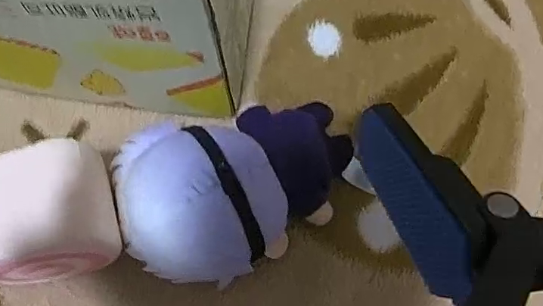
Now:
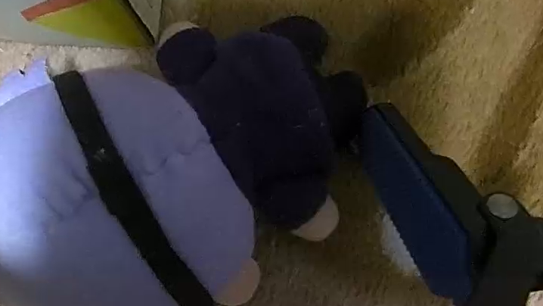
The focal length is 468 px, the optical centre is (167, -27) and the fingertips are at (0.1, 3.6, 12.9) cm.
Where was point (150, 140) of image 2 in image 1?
[244, 160]
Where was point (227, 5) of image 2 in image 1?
[276, 94]
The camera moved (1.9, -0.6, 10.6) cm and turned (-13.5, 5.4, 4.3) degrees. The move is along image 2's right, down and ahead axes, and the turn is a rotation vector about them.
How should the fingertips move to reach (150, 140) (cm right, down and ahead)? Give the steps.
In image 1: (244, 160)
Lens distortion: too large to triangulate
Depth by eye ~ 8.7 cm
Right of the camera = (x - centre x) * depth / focal length = (150 - 167) * 8.7 / 468 = -0.3 cm
Down from the camera = (y - centre y) * depth / focal length = (140 - (-27)) * 8.7 / 468 = 3.1 cm
From the fingertips = (right, down, depth) - fingertips = (-0.3, 3.1, 8.7) - (0.1, 3.6, 12.9) = (-0.4, -0.5, -4.2) cm
Would the fingertips close on that exact spot? maybe
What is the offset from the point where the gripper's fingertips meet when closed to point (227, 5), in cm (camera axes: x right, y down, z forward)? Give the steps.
In image 1: (276, 94)
Lens distortion: too large to triangulate
Depth by eye ~ 13.6 cm
Right of the camera = (x - centre x) * depth / focal length = (227 - 167) * 13.6 / 468 = 1.7 cm
Down from the camera = (y - centre y) * depth / focal length = (5 - (-27)) * 13.6 / 468 = 0.9 cm
From the fingertips = (right, down, depth) - fingertips = (1.7, 0.9, 13.6) - (0.1, 3.6, 12.9) = (1.6, -2.7, 0.7) cm
Would the fingertips close on that exact spot? no
